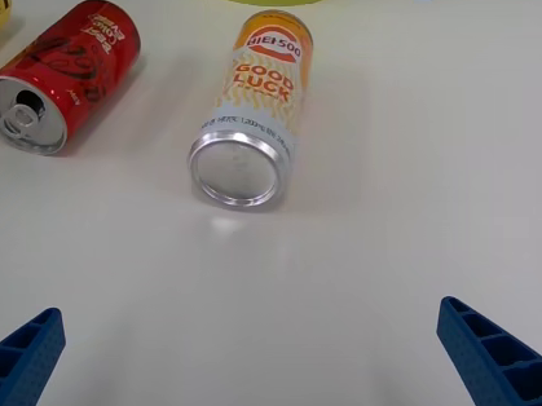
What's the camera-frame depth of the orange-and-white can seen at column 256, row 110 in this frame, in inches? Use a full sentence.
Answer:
Measured from the camera, the orange-and-white can seen at column 256, row 110 is 9.9 inches away.
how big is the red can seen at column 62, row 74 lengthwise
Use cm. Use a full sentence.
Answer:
The true length of the red can seen at column 62, row 74, not its pixel size, is 11.1 centimetres.
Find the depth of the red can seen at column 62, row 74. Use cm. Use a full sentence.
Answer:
The distance from the camera to the red can seen at column 62, row 74 is 27.9 centimetres.
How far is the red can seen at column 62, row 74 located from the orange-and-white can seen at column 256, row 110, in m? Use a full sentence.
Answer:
The actual distance between the red can seen at column 62, row 74 and the orange-and-white can seen at column 256, row 110 is close to 0.113 metres.
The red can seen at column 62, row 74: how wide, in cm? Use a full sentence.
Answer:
The estimated width of the red can seen at column 62, row 74 is 5.2 centimetres.
